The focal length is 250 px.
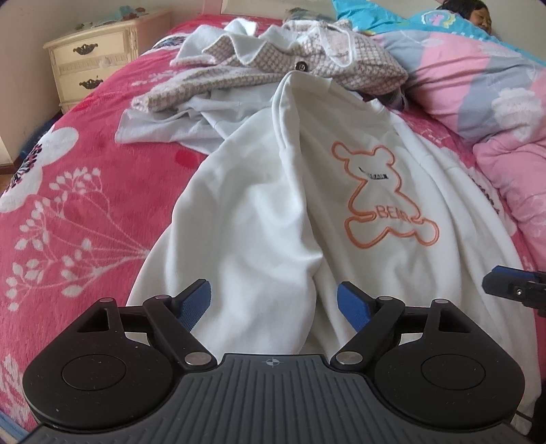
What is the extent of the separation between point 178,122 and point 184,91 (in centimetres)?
4.7

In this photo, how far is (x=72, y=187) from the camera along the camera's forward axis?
0.774 feet

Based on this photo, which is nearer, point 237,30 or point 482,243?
point 482,243

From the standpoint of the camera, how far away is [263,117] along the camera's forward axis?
311 millimetres

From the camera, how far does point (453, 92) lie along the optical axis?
0.393 metres

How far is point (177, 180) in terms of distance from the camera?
0.897 ft

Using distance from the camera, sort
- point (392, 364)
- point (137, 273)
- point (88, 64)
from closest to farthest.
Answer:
point (392, 364)
point (137, 273)
point (88, 64)

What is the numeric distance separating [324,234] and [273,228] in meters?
0.052

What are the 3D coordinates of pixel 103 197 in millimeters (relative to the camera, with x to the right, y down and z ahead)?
(-190, -30, 237)

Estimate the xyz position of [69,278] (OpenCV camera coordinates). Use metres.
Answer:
(-0.190, 0.051, 0.177)

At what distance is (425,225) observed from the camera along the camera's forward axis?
0.279 meters

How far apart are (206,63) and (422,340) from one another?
598mm

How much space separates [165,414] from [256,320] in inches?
5.83

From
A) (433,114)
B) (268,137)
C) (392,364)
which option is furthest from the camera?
(433,114)

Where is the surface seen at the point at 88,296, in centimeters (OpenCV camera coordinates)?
(-16.3, 6.4, 17.4)

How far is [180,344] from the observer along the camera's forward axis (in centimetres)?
6.5

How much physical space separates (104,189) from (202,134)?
141 mm

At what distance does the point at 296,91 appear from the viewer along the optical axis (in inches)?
12.49

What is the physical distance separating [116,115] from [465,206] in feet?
1.841

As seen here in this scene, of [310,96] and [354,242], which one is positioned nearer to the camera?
[354,242]

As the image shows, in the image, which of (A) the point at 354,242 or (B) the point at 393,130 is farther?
(B) the point at 393,130

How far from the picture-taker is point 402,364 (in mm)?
54

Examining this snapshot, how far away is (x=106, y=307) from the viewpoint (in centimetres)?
7.8
